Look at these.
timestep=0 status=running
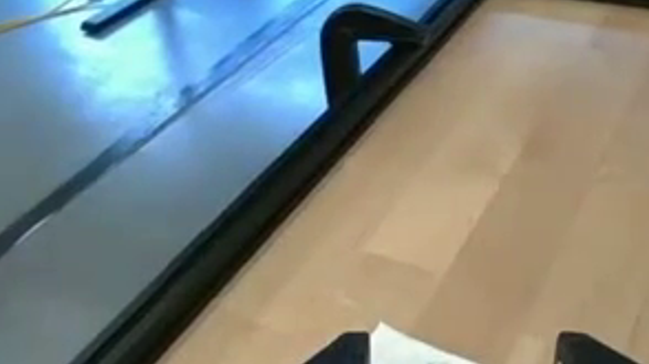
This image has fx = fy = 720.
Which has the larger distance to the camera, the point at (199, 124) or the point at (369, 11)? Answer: The point at (199, 124)
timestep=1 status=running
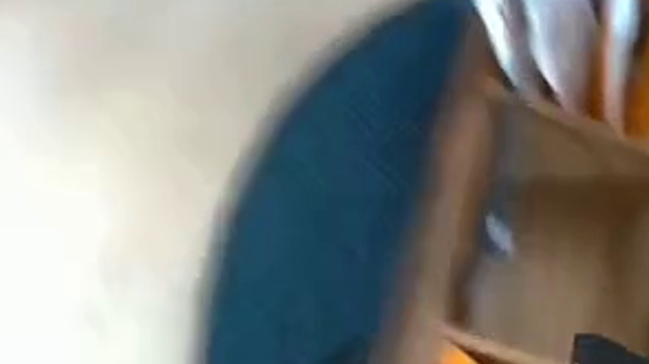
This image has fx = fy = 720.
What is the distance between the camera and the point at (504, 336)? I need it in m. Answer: 0.21 metres
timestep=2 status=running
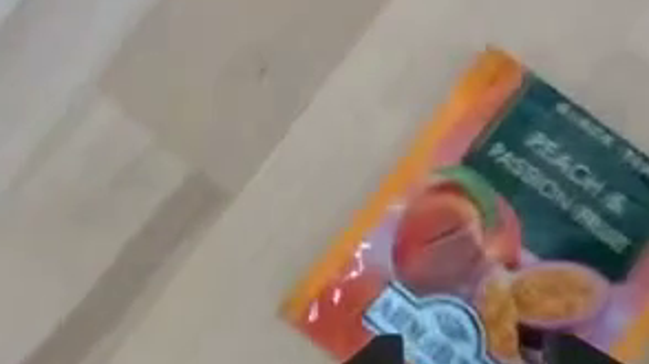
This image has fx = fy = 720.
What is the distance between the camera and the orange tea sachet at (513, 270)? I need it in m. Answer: 0.14 metres
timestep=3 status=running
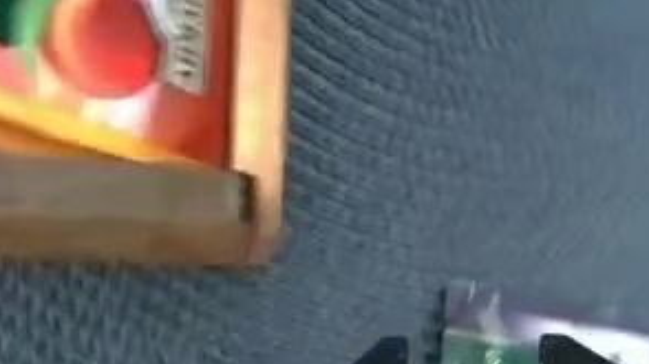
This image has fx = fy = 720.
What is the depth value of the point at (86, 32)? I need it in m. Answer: 0.11 metres
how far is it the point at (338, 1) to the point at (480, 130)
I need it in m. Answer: 0.05 metres
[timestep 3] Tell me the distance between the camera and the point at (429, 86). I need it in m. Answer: 0.18 metres
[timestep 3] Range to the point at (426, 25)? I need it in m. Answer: 0.18 metres
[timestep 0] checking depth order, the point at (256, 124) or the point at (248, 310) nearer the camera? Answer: The point at (248, 310)
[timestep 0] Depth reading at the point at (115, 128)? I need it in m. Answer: 2.19 metres
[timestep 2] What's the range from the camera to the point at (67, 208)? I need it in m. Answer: 0.17 metres
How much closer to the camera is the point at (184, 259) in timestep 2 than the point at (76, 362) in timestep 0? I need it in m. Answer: 0.16 metres
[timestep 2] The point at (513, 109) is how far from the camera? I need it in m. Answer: 0.15 metres
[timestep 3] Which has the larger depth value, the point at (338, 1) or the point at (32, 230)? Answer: The point at (338, 1)
